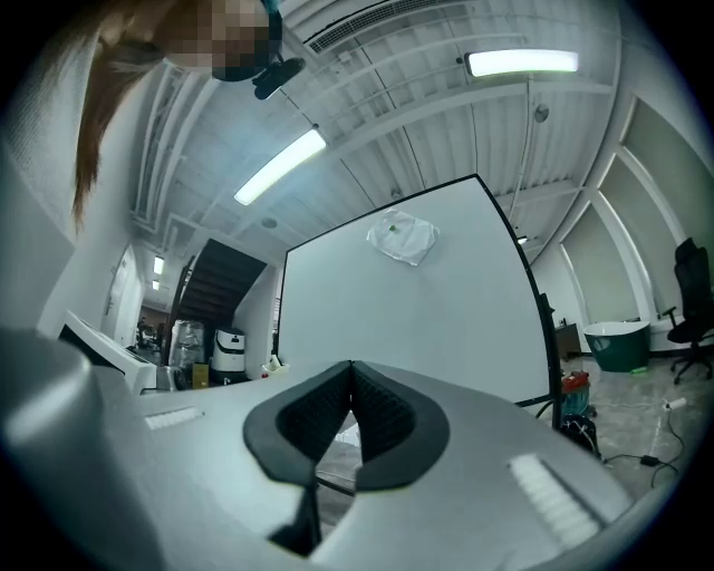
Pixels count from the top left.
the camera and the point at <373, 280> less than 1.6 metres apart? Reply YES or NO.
YES
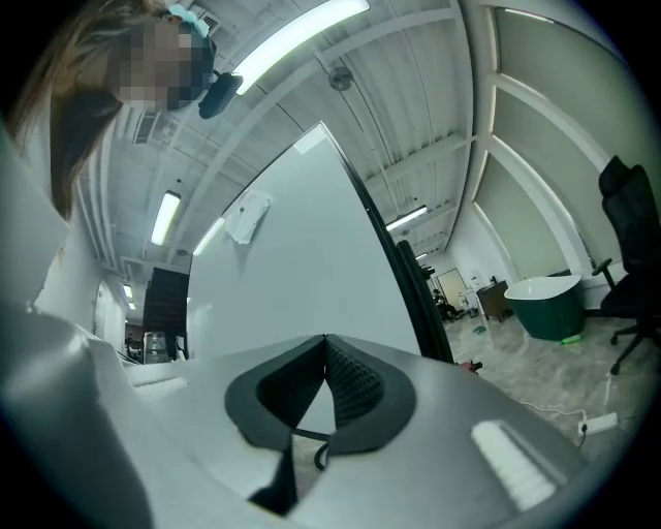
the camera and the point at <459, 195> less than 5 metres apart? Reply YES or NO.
YES
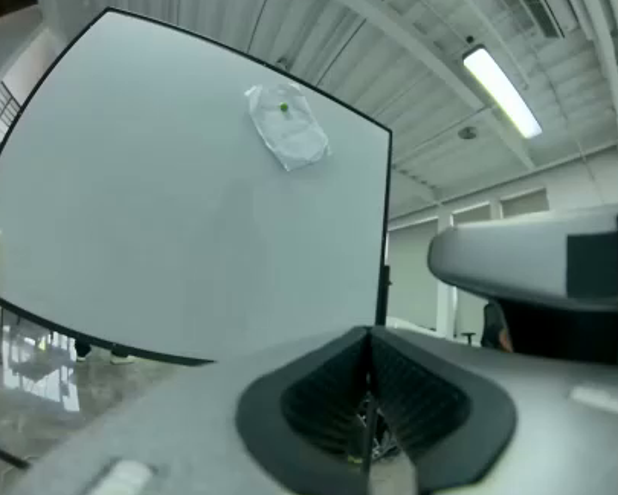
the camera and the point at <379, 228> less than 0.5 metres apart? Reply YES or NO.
NO
